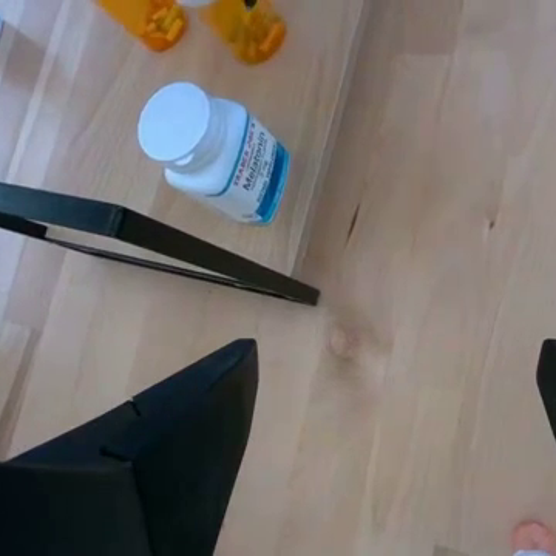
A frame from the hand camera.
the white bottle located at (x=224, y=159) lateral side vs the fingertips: Left
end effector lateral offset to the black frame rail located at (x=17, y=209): Left by 128 mm
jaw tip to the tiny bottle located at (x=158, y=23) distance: 333 mm
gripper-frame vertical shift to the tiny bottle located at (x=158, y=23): Up by 106 mm
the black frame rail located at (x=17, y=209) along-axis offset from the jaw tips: 77 mm
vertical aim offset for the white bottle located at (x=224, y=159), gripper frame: Up by 29 mm
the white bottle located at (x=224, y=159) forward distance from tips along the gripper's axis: 152 mm
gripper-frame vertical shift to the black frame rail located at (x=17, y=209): Up by 20 mm
